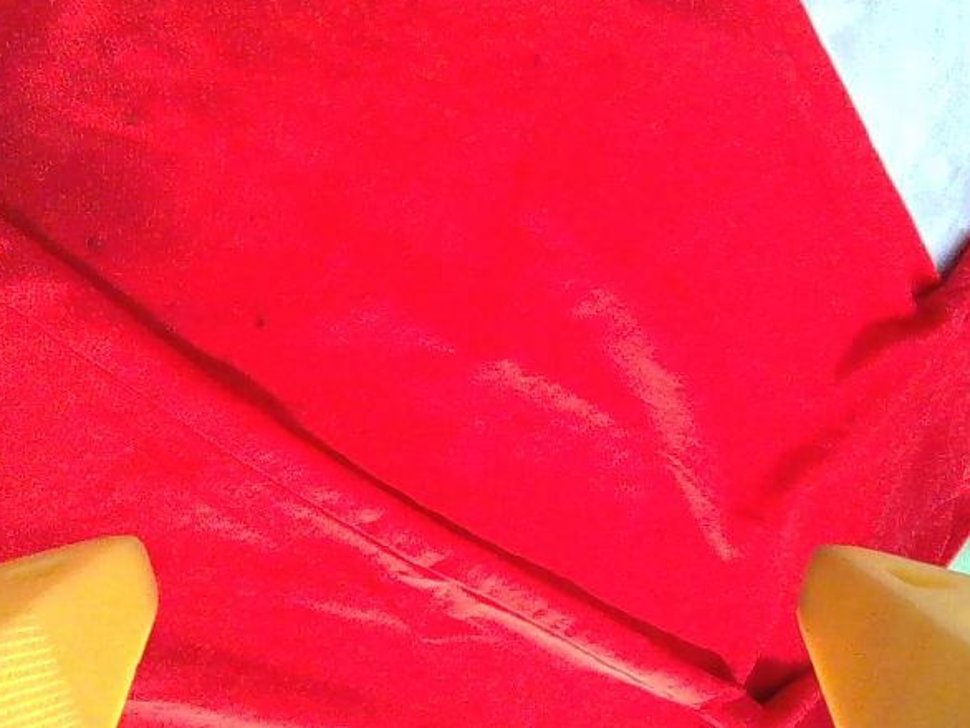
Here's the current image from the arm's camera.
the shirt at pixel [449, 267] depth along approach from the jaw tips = 4 inches
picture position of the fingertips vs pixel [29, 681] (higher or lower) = higher
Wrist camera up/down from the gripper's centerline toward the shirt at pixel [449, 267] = up
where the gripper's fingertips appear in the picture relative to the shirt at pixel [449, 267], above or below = below
